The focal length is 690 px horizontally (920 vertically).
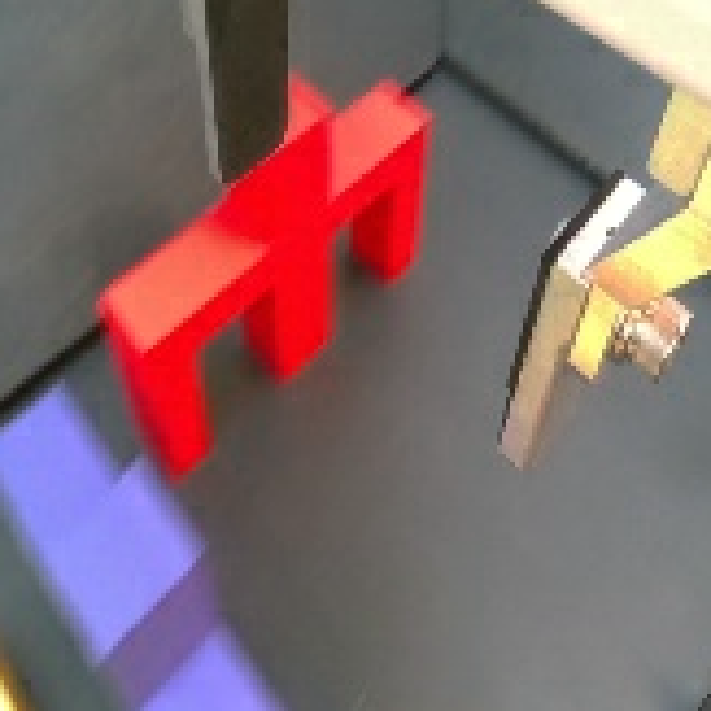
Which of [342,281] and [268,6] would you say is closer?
[268,6]

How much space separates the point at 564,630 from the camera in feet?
0.885

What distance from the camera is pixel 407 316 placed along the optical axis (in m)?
0.349

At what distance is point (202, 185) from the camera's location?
1.177 feet

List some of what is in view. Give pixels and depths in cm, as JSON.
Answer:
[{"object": "red block", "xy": [268, 259], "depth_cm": 27.5}]

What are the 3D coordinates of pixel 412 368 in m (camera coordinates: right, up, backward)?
(0.027, -0.005, -0.332)

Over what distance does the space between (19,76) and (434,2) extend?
25.3 cm

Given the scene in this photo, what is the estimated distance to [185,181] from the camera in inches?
13.87

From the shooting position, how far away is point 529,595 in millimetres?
277

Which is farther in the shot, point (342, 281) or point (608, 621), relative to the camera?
point (342, 281)

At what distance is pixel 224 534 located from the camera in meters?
0.285

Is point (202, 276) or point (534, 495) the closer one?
point (202, 276)

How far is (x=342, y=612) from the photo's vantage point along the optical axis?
0.885ft

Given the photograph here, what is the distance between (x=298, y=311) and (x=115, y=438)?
0.309 feet

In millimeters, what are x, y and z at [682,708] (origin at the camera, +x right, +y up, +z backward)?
(124, -101, -256)

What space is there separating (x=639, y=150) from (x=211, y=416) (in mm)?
256

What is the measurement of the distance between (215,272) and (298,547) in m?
0.091

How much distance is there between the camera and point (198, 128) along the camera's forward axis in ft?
1.170
